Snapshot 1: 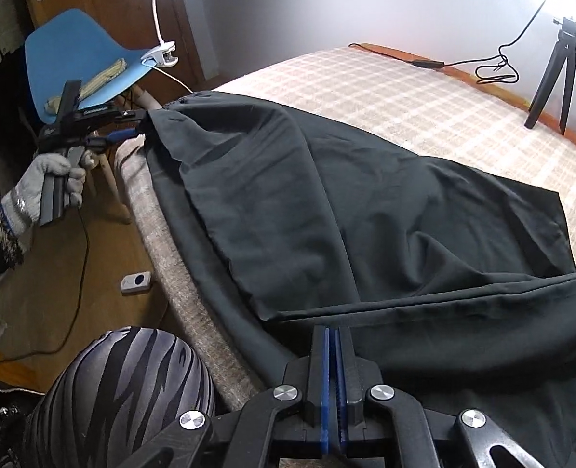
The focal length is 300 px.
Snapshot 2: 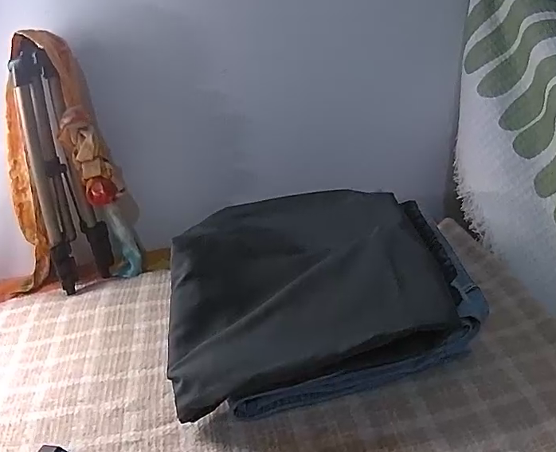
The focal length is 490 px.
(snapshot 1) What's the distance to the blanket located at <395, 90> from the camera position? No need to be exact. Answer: approximately 423 mm
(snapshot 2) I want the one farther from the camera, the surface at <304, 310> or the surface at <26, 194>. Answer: the surface at <26, 194>
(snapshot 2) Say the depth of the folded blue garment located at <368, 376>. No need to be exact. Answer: approximately 382 mm
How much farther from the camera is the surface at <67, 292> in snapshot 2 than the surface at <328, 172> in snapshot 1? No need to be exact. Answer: 272 mm
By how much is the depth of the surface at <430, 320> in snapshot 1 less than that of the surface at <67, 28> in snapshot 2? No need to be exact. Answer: 365 mm
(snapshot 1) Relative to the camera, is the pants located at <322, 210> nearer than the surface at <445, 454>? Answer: no
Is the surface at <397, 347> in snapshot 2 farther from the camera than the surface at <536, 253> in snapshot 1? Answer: yes
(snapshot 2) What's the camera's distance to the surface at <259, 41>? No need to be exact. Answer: approximately 587 mm
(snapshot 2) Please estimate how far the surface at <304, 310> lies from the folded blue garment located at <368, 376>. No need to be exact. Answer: approximately 76 mm
